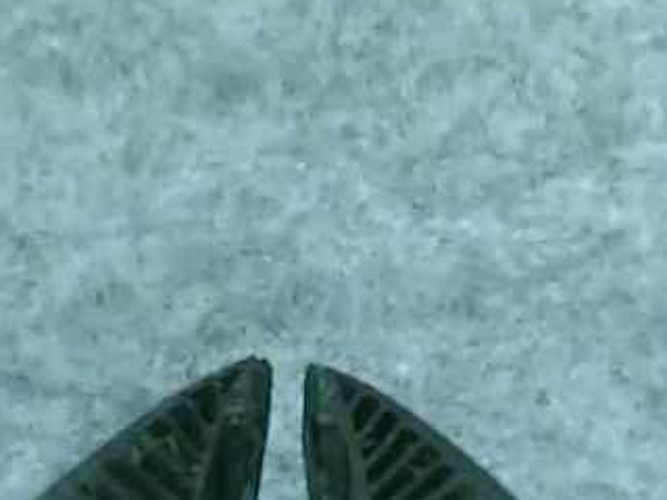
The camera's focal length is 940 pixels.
Estimate the camera's range to point (21, 434). (in inches) Reply in plain English.
5.5 inches from the camera.
Distance between point (328, 194) and point (638, 230) please
(in inches) Reply in plain English.
Roughly 1.8 inches in a straight line.
how far away is point (638, 230) from the camera in this shot
(in inches) Reply in plain English.
Roughly 5.5 inches from the viewpoint.
Report the depth value at point (240, 238). (in inches) Reply in plain English.
Its depth is about 5.6 inches.
I'm wondering how far point (65, 80) is from point (628, 205). (in inches) Reply in plain English.
I get 3.5 inches.
For this image, determine the depth of point (188, 32). (in inches) Reply in plain English.
Roughly 5.8 inches from the viewpoint.
dist point (21, 434) to point (240, 238)? (in inches) Reply in plain English.
Approximately 1.7 inches.
What is the depth value of point (628, 205)? (in inches) Reply in plain English.
Roughly 5.5 inches from the viewpoint.
